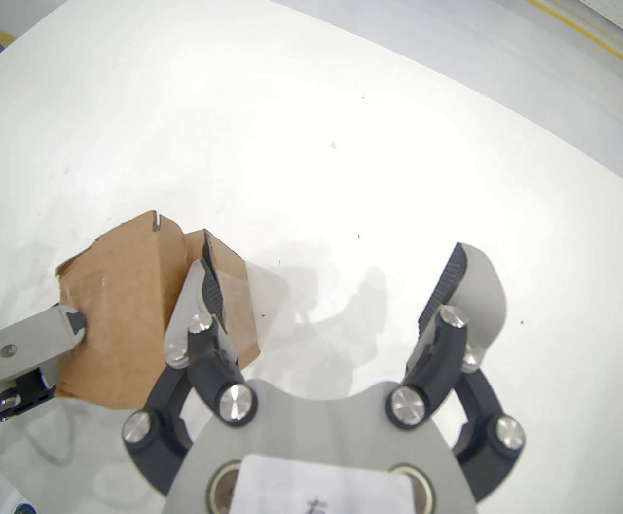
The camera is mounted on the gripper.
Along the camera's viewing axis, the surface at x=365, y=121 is 0.27 meters out.
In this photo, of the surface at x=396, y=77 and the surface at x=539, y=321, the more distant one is the surface at x=396, y=77.
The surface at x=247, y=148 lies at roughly 0.25 meters from the camera.
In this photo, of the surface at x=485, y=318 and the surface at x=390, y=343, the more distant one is the surface at x=390, y=343.
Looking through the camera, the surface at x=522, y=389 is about 0.20 meters away.
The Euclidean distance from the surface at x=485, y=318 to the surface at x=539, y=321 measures 0.22 meters.
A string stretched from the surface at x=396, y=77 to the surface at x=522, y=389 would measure 0.37 meters.
